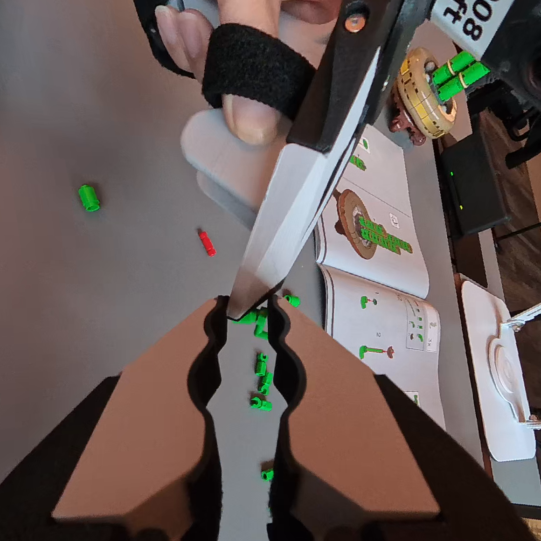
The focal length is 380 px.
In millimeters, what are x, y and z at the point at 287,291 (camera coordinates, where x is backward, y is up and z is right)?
(-277, -19, 10)

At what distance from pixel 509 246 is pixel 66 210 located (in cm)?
384.9

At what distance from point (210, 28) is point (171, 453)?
170 millimetres

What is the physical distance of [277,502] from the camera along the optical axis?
0.667 ft

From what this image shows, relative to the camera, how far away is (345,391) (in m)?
0.09

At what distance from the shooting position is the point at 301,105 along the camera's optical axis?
13.4cm

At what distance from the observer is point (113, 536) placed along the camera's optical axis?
5.3 centimetres

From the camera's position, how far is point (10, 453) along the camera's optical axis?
5.27 inches

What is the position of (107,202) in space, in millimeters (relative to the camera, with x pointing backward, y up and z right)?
(-205, 33, -88)

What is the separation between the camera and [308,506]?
0.210 ft

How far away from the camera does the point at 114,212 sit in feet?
0.67

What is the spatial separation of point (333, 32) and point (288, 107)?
0.078ft

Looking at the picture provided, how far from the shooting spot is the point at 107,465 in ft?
0.21

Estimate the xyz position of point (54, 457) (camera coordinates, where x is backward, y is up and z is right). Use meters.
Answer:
(-0.066, -0.037, -0.043)

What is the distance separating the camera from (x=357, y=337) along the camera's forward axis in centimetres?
31.1

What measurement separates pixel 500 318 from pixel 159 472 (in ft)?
1.99

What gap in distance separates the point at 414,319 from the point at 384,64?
0.27 metres
